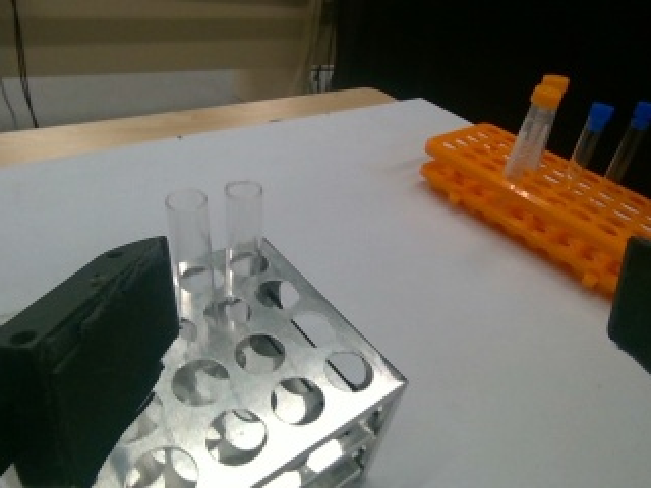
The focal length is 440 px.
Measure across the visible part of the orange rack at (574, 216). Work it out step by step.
Actual size ≈ 8.2 cm
Edge pixels: (541, 252), (581, 169)
Size in the image = sqrt((581 - 541)^2 + (252 - 169)^2) = 92 px
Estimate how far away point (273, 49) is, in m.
1.780
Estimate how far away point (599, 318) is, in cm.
33.8
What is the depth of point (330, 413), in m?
0.149
